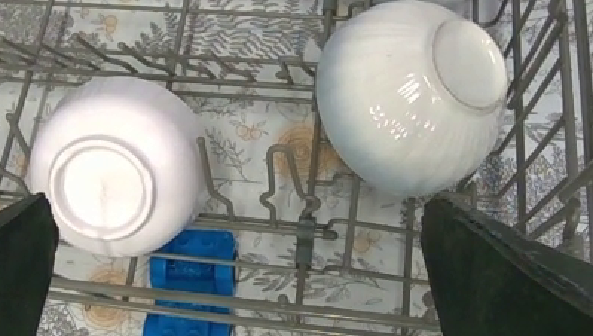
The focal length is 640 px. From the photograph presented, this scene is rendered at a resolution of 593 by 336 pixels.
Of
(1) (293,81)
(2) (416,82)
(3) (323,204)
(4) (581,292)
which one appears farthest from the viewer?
(1) (293,81)

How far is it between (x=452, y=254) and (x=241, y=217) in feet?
1.087

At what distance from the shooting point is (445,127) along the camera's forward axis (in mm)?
347

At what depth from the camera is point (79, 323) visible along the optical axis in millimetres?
441

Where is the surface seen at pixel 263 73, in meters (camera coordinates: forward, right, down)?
(0.494, -0.026, -0.073)

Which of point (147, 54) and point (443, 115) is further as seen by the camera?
point (147, 54)

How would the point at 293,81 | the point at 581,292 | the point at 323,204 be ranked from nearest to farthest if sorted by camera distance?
the point at 581,292 < the point at 323,204 < the point at 293,81

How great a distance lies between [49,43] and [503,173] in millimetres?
366

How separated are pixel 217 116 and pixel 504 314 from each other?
1.288 feet

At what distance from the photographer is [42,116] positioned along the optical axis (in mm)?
489

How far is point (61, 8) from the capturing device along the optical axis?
0.520m

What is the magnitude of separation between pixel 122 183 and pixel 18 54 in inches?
8.96

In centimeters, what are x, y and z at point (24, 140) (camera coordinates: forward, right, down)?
(48.5, -21.3, -2.1)

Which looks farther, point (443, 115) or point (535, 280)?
point (443, 115)

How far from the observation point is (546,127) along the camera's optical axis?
18.55 inches

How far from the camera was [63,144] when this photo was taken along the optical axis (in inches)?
13.76

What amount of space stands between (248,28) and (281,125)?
0.286ft

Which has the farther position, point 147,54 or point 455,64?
point 147,54

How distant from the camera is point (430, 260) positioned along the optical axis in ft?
0.483

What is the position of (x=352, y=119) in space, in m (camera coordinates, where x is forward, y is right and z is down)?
(0.355, 0.030, -0.027)

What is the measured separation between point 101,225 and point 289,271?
0.141 m

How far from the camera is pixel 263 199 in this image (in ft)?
1.484

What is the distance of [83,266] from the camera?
0.453 metres
